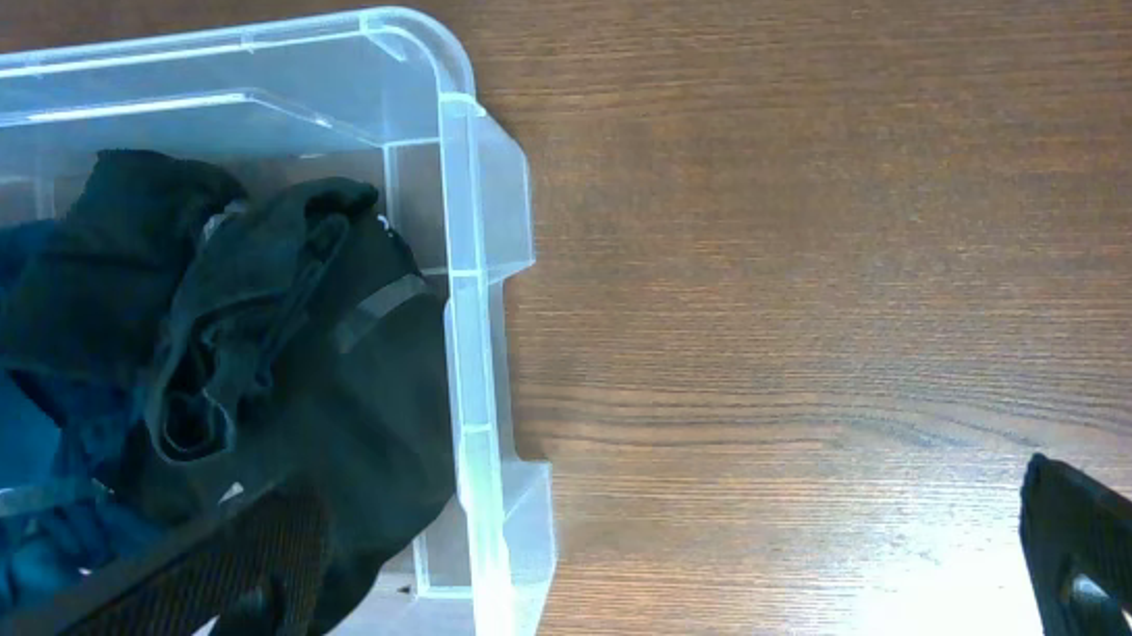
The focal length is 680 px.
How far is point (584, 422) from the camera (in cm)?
35.1
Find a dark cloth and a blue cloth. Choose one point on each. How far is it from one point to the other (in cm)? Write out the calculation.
Dark cloth: pixel (92, 296), depth ≈ 29.2 cm
Blue cloth: pixel (59, 418), depth ≈ 29.4 cm
Difference across the image ≈ 5.6 cm
Depth difference = 29.4 − 29.2 = 0.2 cm
Distance = √(difference across the image² + depth difference²) = √(5.6² + 0.2²) = 5.6 cm
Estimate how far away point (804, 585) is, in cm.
34.0
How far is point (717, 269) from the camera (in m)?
0.343
